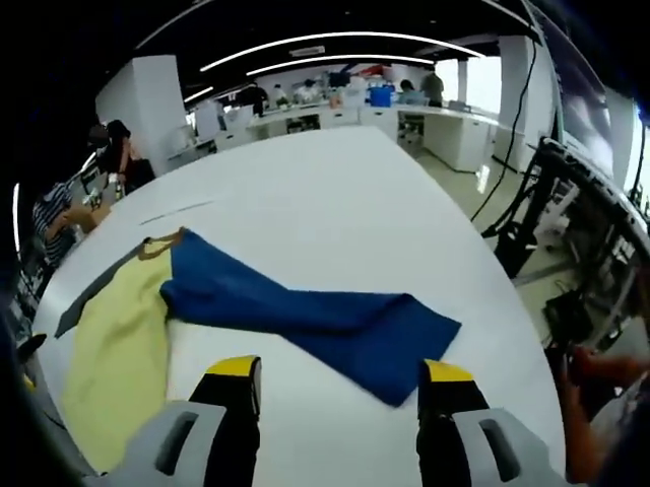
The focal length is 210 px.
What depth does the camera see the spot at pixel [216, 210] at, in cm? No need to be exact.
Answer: 36 cm
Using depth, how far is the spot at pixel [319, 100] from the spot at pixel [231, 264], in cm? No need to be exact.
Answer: 586 cm
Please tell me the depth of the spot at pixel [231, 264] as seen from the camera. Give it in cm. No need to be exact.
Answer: 24 cm
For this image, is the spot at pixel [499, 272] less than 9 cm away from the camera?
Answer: nope
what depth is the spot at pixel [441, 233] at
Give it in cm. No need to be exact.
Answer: 25 cm
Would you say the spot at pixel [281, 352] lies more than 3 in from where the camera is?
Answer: yep
